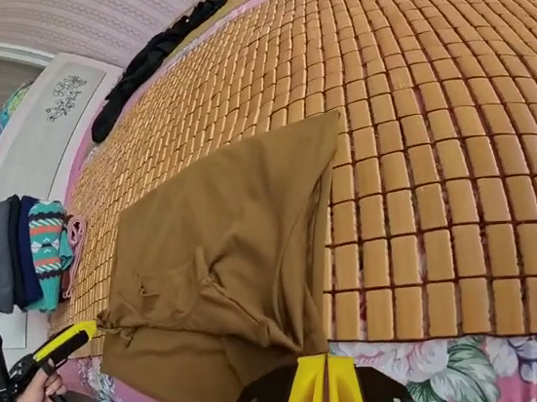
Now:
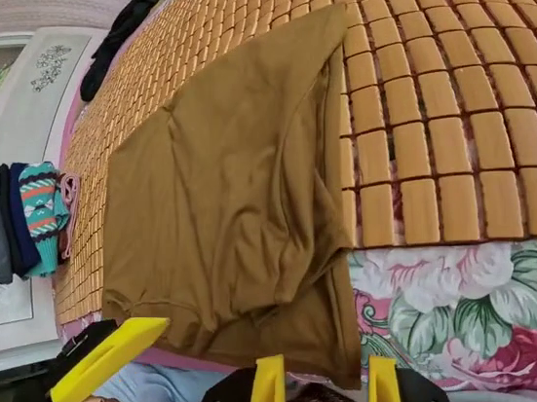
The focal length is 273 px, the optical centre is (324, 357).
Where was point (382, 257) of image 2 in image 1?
[350, 348]
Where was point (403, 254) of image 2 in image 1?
[366, 347]
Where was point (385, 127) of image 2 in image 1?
[357, 240]
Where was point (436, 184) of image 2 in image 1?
[392, 293]
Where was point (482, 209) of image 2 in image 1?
[426, 314]
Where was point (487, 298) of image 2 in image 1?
[428, 381]
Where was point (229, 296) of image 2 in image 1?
[228, 368]
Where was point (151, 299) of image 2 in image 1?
[150, 357]
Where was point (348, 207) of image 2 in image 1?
[326, 307]
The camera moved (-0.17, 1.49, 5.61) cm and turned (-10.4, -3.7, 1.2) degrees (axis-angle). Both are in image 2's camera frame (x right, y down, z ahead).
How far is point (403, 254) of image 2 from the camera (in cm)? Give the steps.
In image 1: (366, 347)
Lens distortion: too large to triangulate
Depth by eye ~ 16.0 cm
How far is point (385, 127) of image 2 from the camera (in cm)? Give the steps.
In image 1: (357, 240)
Lens distortion: too large to triangulate
Depth by eye ~ 14.3 cm
